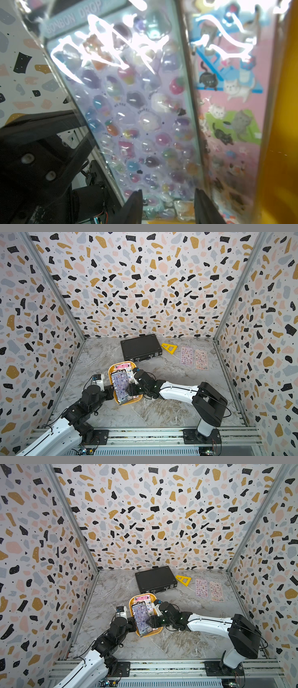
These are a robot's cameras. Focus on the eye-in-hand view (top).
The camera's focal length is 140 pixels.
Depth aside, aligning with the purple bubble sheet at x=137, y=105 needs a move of 21 millimeters to the left and 56 millimeters up.
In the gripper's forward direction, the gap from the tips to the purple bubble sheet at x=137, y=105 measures 21 millimeters.
